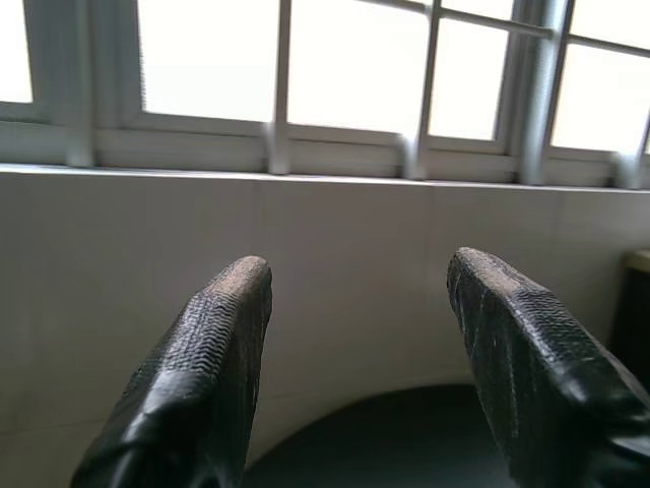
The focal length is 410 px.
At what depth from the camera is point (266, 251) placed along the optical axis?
1.307 ft

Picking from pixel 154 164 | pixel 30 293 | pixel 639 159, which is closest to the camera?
pixel 30 293

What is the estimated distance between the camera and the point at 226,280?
0.084 meters

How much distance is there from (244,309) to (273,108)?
385 mm

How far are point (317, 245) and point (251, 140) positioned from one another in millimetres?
142

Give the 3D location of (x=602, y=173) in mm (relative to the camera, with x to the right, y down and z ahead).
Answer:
(459, -111, 677)

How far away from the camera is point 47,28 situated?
35.8cm

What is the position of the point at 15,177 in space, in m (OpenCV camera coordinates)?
(-0.238, -0.048, 0.312)

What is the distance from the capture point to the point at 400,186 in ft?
1.436

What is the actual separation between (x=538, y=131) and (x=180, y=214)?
500mm

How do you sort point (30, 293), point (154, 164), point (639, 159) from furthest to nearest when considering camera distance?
1. point (639, 159)
2. point (154, 164)
3. point (30, 293)

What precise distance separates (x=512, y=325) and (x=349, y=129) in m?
0.449

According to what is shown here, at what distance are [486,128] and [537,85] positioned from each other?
9.1cm

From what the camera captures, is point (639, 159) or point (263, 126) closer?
point (263, 126)

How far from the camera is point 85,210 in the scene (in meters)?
0.334

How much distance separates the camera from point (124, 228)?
34.7 centimetres

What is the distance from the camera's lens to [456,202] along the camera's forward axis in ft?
1.542

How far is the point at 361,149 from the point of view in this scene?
50.6cm

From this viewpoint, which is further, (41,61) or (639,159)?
(639,159)

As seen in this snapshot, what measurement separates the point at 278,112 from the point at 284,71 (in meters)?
0.041

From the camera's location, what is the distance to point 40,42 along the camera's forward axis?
0.360m

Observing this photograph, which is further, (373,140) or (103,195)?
(373,140)

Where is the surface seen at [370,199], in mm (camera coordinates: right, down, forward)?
(46, -42, 428)
